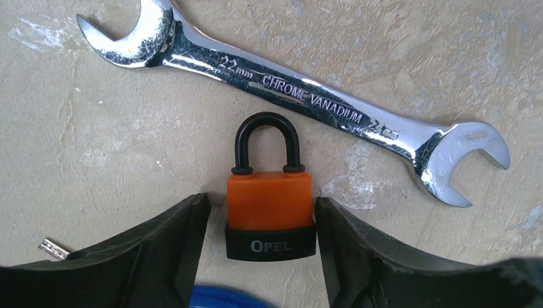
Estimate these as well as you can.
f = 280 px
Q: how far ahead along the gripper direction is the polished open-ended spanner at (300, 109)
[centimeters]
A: 2.8 cm
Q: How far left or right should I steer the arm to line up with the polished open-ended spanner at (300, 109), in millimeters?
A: Right 20 mm
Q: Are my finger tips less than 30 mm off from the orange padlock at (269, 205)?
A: Yes
